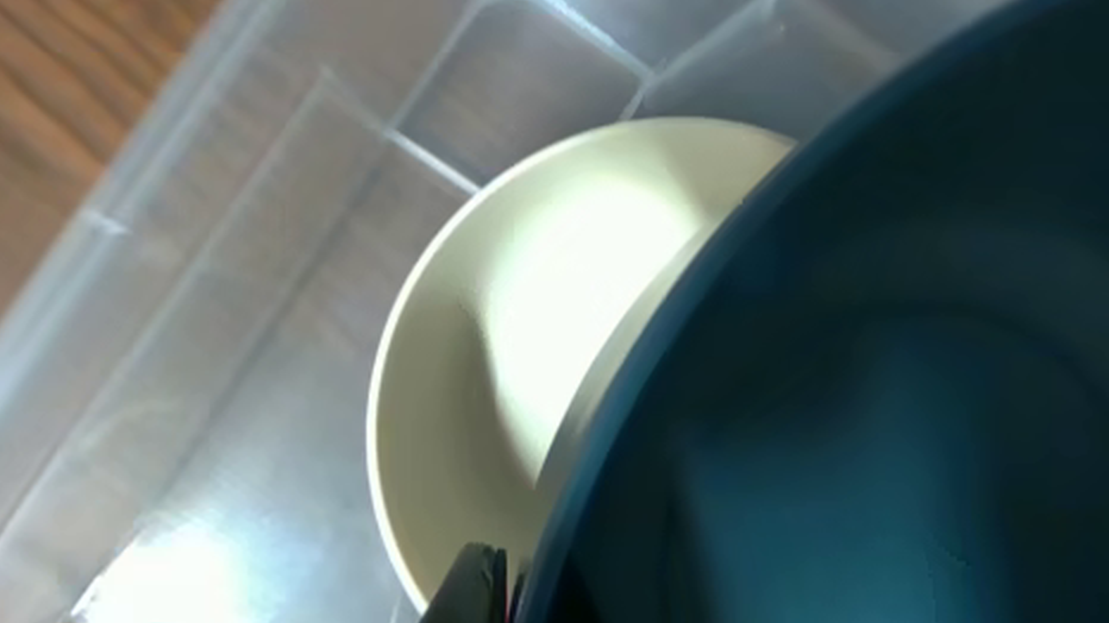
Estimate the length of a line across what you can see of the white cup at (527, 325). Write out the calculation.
True size ~ 13.2 cm
Edge pixels: (386, 546), (659, 119)
Size in pixels = sqrt((659 - 386)**2 + (546 - 119)**2) = 507 px
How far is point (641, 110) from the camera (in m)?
0.29
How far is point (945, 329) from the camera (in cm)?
13.3
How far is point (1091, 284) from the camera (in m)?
0.14
